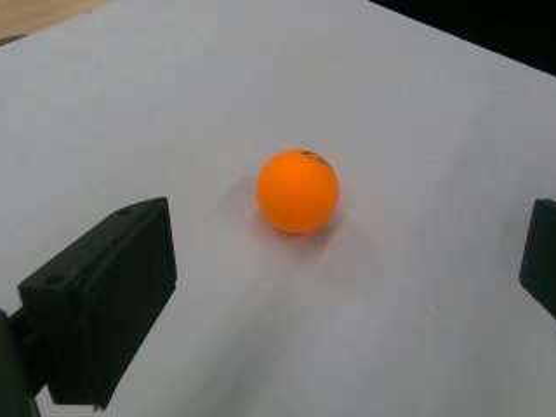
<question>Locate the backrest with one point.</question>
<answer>I can't see the backrest here.</answer>
